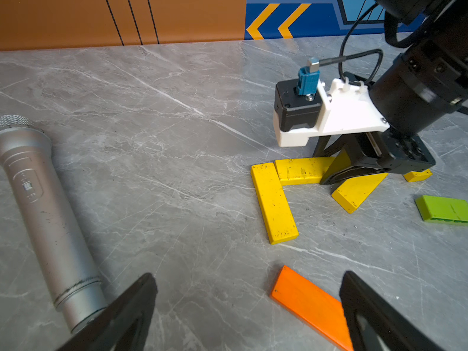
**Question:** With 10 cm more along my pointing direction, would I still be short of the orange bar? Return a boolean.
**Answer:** False

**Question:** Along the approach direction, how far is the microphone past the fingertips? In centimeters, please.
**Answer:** About 8.2 cm, forward only.

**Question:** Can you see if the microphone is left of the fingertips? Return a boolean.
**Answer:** True

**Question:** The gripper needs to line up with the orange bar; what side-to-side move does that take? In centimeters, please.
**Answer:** Estimate: 5.0 cm to the right.

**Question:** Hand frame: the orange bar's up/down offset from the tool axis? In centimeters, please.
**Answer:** You need 9.2 cm down.

